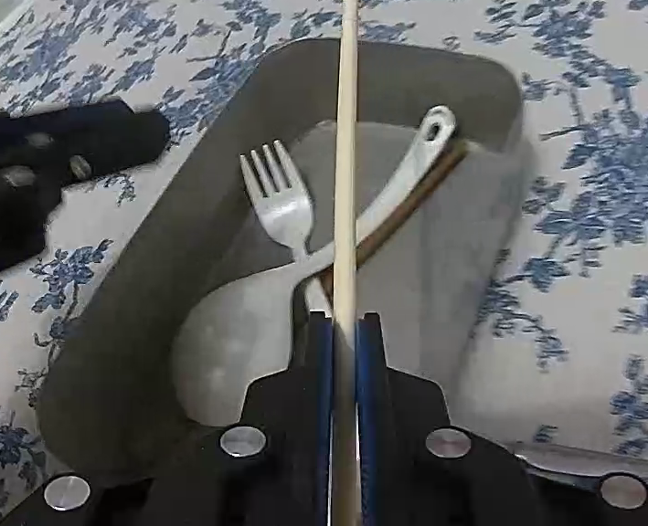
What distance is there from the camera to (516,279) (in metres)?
0.218

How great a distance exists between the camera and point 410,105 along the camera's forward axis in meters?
0.254

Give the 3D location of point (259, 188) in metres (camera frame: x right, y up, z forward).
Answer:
(-0.029, 0.033, 0.249)

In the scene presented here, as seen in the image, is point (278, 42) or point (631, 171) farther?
point (278, 42)

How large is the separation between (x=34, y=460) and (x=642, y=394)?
25.8 centimetres

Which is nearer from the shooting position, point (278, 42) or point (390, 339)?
point (390, 339)

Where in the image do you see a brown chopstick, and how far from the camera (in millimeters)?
(420, 190), 248 millimeters

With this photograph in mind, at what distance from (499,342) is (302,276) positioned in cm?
8.0

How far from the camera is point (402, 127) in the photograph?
0.268 metres

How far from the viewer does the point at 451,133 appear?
0.243m

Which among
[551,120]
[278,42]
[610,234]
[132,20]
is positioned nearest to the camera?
[610,234]

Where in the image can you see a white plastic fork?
(279,204)

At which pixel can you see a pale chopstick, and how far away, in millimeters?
[345,163], 145 millimeters

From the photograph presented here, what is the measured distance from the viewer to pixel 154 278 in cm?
22.2

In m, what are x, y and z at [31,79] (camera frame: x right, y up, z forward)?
(-0.248, 0.147, 0.410)

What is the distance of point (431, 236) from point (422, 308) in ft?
0.109

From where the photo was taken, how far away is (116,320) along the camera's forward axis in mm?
209

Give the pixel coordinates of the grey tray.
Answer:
(164, 217)

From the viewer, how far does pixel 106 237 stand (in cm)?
28.9

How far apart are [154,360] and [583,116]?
9.08 inches

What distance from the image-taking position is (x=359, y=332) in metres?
0.116
